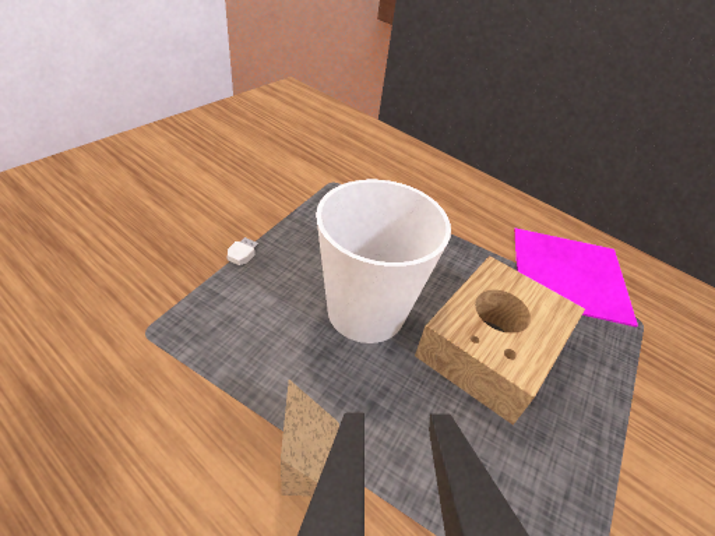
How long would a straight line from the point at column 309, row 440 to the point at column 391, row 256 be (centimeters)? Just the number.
15.6
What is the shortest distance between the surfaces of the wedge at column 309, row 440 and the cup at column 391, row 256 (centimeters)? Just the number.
6.5
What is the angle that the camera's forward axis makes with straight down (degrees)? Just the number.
45
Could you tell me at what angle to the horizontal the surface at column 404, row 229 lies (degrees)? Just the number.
82
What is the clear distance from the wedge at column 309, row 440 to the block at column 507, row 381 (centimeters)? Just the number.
7.7
